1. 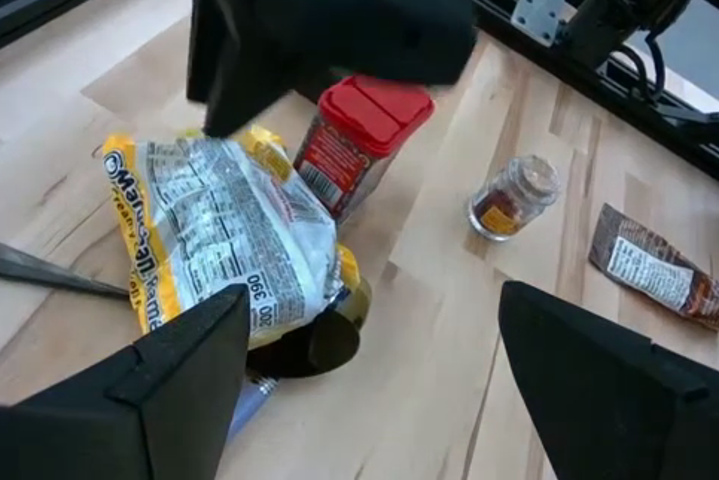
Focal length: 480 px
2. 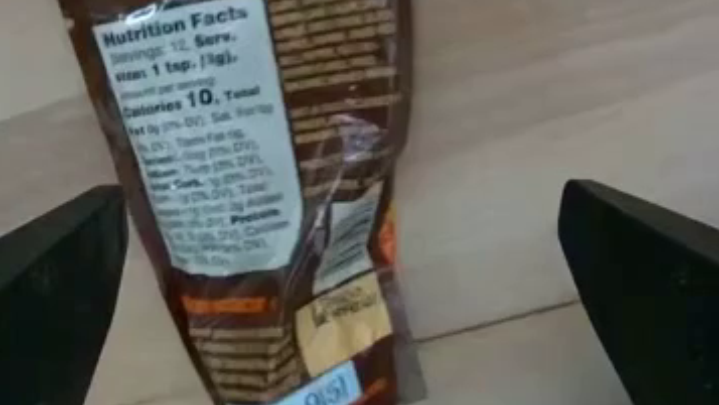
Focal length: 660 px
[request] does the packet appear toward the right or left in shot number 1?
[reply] Right.
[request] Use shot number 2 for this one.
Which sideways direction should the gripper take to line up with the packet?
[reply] Left.
